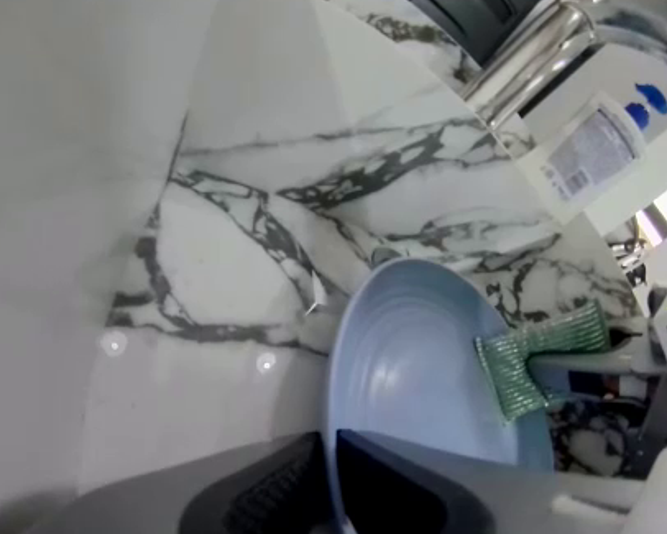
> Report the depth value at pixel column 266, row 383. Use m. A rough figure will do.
0.10m
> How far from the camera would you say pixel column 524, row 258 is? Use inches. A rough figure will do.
11in
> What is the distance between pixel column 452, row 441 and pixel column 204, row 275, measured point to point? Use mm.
197mm
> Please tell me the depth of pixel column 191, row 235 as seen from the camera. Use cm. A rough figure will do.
13cm
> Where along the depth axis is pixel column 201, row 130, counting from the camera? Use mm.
145mm
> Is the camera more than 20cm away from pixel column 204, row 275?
no
